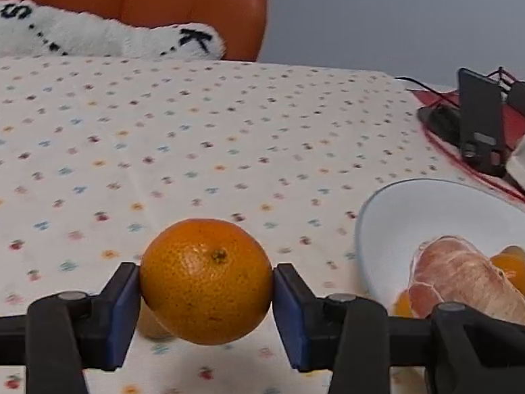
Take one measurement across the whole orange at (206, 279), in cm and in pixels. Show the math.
Real size ≈ 3.9 cm
Edge pixels: (205, 345), (207, 218)
Size in the image = sqrt((207 - 205)^2 + (345 - 218)^2) = 127 px
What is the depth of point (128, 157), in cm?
35.9
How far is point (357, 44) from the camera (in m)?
1.41
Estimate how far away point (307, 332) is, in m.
0.11
